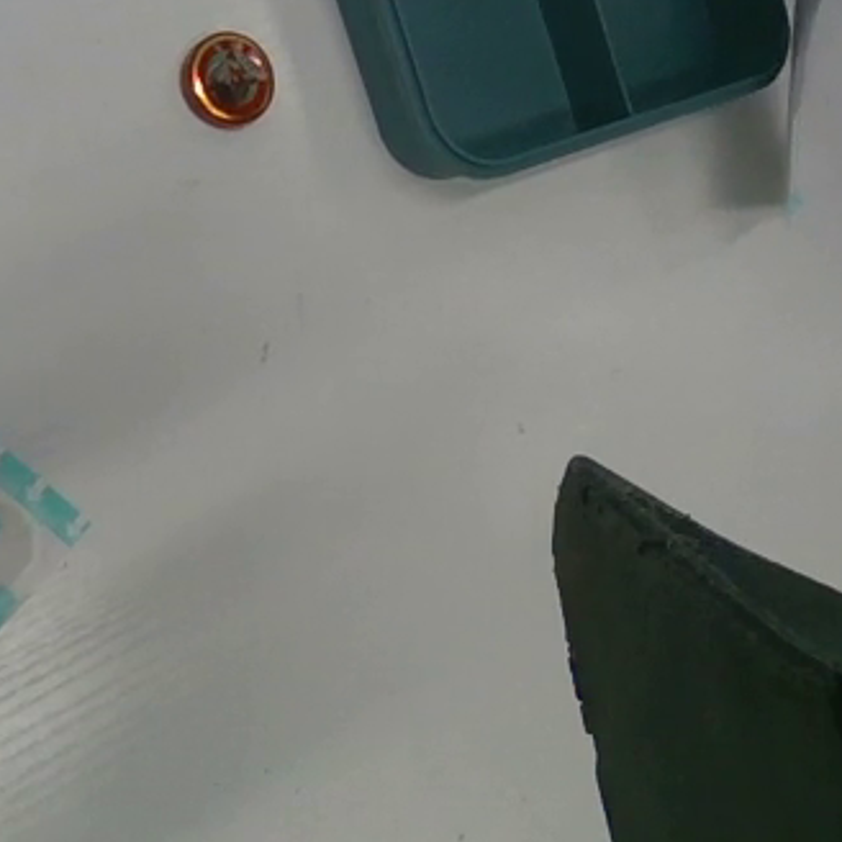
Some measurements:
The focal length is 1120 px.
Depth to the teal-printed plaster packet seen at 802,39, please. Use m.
0.402m
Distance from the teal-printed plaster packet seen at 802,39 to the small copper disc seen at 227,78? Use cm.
22.9cm
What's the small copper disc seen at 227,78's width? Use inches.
1.0in
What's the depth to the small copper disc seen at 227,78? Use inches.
12.0in
